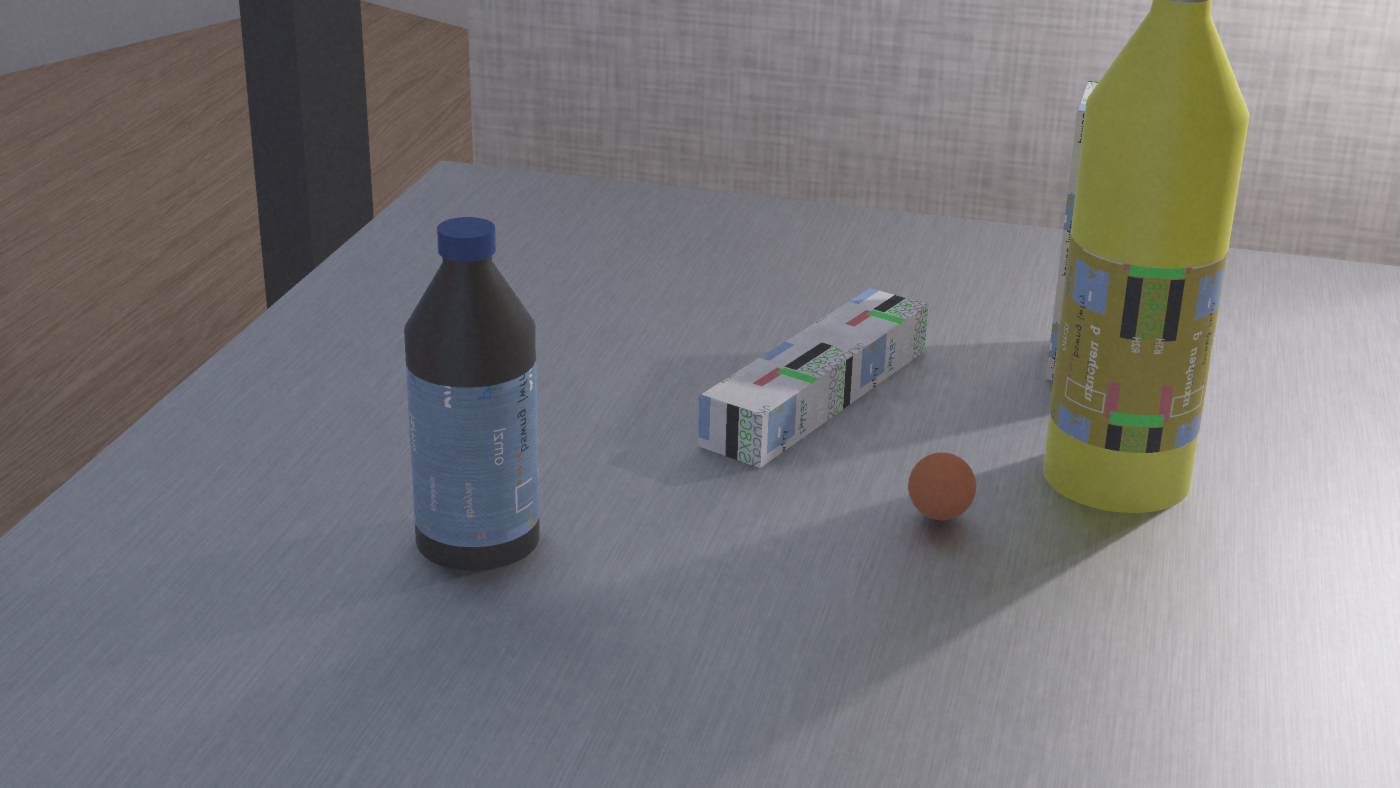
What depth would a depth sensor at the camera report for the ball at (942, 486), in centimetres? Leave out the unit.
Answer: 105.1
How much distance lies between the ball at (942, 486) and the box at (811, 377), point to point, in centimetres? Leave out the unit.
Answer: 14.0
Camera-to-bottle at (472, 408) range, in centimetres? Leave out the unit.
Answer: 97.1
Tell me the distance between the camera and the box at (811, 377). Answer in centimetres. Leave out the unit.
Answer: 115.6
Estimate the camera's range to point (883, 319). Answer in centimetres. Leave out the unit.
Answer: 123.7
